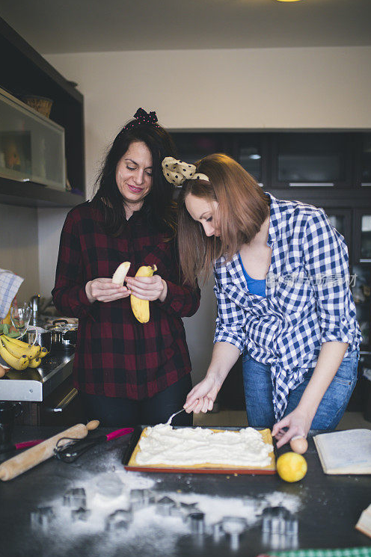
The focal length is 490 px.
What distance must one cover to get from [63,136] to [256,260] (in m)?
2.05

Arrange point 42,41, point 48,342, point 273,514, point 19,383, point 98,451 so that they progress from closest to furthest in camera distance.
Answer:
point 273,514, point 98,451, point 19,383, point 48,342, point 42,41

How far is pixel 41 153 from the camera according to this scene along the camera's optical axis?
2.69 meters

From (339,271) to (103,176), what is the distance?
87 centimetres

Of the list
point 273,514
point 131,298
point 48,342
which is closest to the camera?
point 273,514

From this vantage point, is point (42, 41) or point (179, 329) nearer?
point (179, 329)

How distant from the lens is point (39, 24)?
9.47 ft

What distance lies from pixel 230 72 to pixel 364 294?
6.37ft

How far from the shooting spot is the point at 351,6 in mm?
2679

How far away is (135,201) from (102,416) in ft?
2.34

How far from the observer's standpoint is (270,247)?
1.42m

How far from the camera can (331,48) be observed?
328cm

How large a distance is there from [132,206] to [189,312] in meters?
0.42

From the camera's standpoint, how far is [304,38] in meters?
3.12

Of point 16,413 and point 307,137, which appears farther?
point 307,137

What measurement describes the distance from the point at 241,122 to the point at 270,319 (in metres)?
2.23

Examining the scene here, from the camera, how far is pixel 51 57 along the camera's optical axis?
3.39m

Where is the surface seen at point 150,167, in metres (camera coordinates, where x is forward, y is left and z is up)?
(1.61, 0.12, 0.37)

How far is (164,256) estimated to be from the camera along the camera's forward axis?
1677 millimetres

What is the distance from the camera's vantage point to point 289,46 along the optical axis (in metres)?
3.27

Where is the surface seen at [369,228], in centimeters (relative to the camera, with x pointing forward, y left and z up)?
(378, -142, 39)

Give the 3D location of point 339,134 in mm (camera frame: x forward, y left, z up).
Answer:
(3841, -1218, 1139)

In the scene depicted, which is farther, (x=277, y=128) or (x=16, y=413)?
(x=277, y=128)
